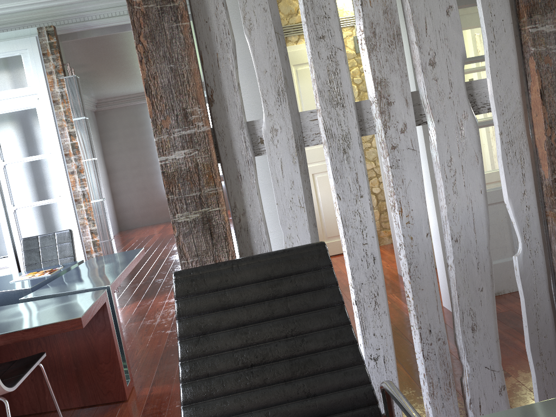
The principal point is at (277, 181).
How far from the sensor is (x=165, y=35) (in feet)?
4.89

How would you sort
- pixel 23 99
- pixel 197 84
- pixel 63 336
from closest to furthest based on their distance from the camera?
pixel 197 84
pixel 63 336
pixel 23 99

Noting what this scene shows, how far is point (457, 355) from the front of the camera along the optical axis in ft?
8.55

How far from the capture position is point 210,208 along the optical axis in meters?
1.54

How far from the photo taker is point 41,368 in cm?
248

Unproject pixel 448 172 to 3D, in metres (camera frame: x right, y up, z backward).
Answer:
(0.59, 0.03, -1.65)

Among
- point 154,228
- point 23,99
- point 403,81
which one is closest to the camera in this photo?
point 403,81

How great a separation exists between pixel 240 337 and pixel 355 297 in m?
0.54

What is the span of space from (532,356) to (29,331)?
219cm

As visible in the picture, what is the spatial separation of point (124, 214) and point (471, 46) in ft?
27.5

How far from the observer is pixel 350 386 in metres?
1.22

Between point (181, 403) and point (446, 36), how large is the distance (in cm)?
139

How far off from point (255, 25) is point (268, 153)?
415mm

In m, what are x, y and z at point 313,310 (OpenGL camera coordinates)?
(0.09, -0.34, -1.27)

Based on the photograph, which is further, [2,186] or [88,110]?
[88,110]

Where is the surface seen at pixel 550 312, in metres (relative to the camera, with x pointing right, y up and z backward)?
(0.97, -0.47, -1.72)

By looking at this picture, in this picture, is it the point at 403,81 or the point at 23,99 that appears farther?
the point at 23,99

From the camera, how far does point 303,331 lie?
1.26 metres

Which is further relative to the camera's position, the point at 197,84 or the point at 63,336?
the point at 63,336

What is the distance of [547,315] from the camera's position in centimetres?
172

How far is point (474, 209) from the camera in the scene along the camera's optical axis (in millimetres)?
1670

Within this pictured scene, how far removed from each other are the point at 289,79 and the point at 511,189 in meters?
0.86

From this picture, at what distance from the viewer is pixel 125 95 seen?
10789mm
